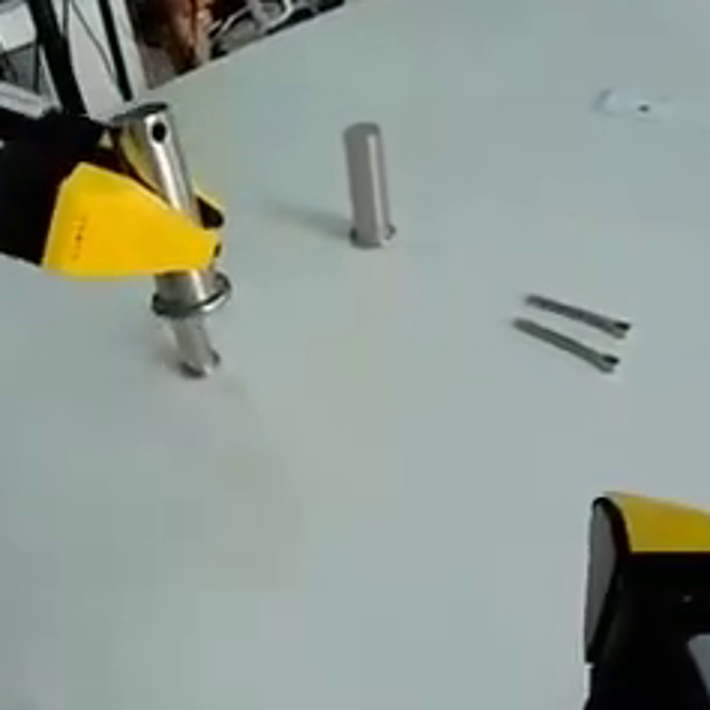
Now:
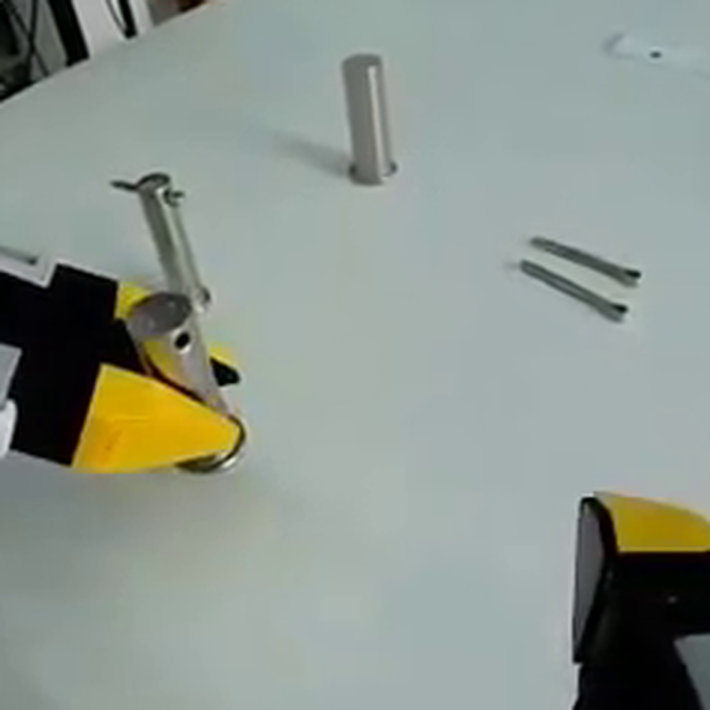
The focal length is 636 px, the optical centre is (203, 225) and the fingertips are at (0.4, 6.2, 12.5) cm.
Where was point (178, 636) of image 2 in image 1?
[182, 666]
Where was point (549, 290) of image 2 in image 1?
[543, 345]
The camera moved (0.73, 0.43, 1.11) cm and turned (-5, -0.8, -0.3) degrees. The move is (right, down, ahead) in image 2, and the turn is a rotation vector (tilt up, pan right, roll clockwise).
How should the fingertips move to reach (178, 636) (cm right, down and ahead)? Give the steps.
Same point in image 1: (182, 666)
Lens distortion: too large to triangulate
Depth ≈ 15.4 cm
Right of the camera ≈ -0.7 cm
Down from the camera ≈ 11.7 cm
Offset = (right, down, depth) − fingertips = (-0.7, 11.7, 15.4) − (0.4, 6.2, 12.5) = (-1.1, 5.5, 2.9) cm
Between the fingers? no
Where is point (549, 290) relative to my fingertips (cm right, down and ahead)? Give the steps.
Same point in image 1: (543, 345)
Lens distortion: too large to triangulate
Depth ≈ 23.0 cm
Right of the camera ≈ 14.0 cm
Down from the camera ≈ 2.6 cm
Offset = (right, down, depth) − fingertips = (14.0, 2.6, 23.0) − (0.4, 6.2, 12.5) = (13.6, -3.6, 10.5) cm
Between the fingers? no
